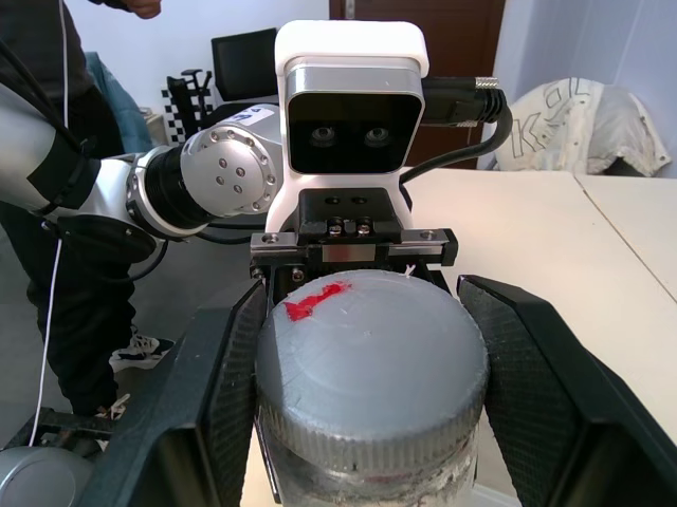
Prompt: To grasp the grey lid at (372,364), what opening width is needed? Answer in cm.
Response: Around 4.3 centimetres, I'd say.

